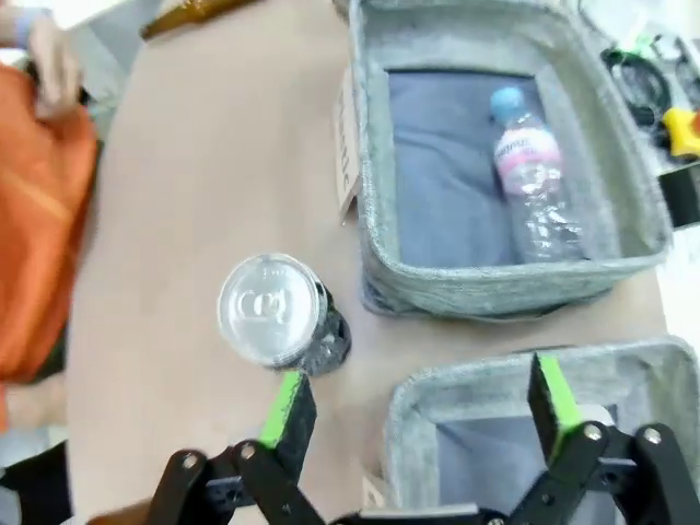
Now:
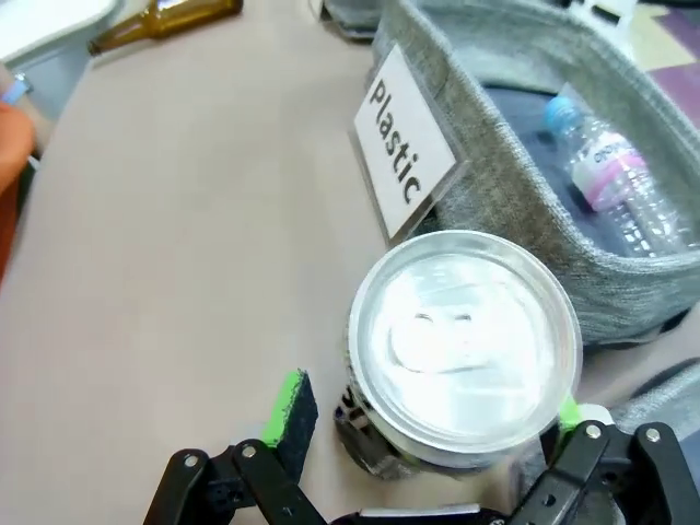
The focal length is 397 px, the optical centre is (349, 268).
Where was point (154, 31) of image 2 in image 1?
[195, 15]
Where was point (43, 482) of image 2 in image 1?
[109, 358]
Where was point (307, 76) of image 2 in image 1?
[310, 63]
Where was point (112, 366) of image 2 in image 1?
[158, 286]
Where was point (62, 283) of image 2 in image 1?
[129, 230]
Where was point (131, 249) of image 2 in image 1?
[174, 208]
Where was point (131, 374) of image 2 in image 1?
[169, 291]
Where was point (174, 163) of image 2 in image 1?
[204, 143]
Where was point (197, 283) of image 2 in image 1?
[213, 234]
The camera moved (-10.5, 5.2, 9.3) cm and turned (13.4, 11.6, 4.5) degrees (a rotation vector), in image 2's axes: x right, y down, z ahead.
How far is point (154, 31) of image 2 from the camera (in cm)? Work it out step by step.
In image 1: (195, 15)
Lens distortion: too large to triangulate
Estimated depth ≈ 36.1 cm
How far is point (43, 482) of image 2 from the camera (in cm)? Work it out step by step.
In image 1: (109, 358)
Lens distortion: too large to triangulate
Estimated depth ≈ 15.9 cm
